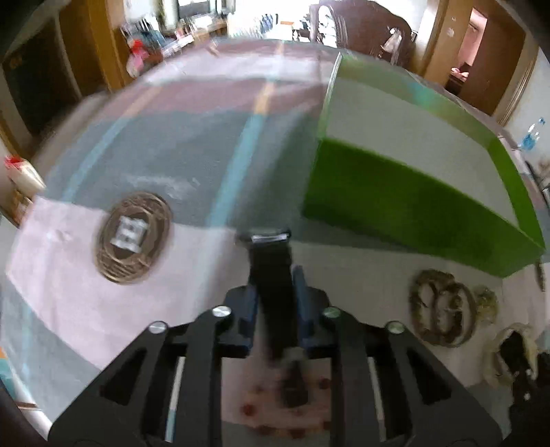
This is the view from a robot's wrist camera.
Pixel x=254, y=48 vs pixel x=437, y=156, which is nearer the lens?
pixel x=437, y=156
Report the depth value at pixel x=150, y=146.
around 0.196 m
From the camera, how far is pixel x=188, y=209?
around 0.158 m
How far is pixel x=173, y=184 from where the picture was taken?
around 0.170 m
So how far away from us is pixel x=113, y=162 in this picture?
around 0.184 m
